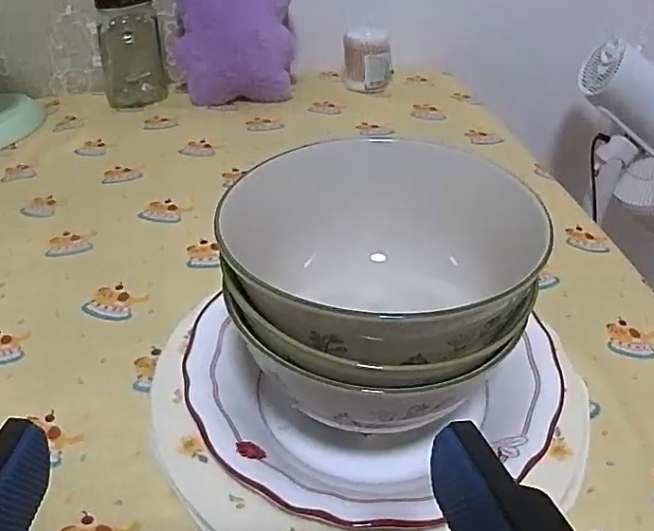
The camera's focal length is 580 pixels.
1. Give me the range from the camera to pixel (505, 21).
78.6 centimeters or so.
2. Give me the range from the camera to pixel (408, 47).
78.9 centimeters or so.
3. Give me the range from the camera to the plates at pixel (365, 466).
25.4 centimeters or so.
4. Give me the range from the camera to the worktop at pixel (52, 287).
39.0 centimeters or so.
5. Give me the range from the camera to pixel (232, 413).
25.1 centimeters or so.
